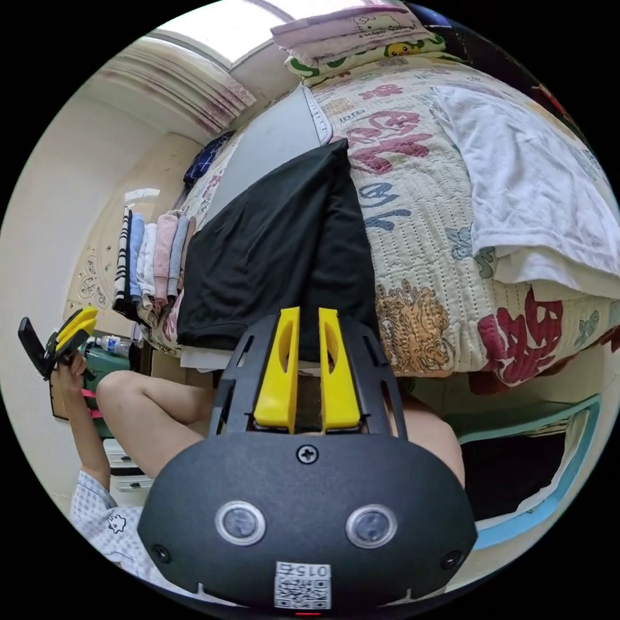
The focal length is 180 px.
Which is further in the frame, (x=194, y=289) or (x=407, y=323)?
(x=194, y=289)

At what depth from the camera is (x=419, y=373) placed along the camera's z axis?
0.185m

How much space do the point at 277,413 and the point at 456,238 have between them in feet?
0.781

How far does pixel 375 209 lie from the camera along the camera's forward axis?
0.722 feet

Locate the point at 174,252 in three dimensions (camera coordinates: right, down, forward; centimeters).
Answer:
(-54.0, -24.3, 57.3)

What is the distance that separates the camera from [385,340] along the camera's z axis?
7.56 inches

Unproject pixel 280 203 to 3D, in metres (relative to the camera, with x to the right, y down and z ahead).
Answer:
(-0.055, -0.198, 0.288)

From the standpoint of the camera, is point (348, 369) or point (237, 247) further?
point (237, 247)

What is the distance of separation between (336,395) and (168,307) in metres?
0.781

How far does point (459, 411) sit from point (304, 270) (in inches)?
27.95

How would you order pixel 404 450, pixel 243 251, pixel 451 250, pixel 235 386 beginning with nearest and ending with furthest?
pixel 404 450 < pixel 235 386 < pixel 451 250 < pixel 243 251

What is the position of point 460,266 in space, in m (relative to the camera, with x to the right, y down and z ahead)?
(0.162, -0.052, 0.154)

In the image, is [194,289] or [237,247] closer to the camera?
[237,247]

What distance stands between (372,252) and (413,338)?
4.49 inches

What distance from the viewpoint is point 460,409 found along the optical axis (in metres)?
0.461

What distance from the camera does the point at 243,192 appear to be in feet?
1.192

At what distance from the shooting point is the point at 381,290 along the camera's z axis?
0.648ft

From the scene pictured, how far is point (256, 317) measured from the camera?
0.273m

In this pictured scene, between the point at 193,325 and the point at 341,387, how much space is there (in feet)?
1.398

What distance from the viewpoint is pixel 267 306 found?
0.264 m

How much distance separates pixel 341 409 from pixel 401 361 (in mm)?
156

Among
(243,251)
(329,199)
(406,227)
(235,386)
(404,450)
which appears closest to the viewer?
(404,450)

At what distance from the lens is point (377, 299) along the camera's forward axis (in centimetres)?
19.9
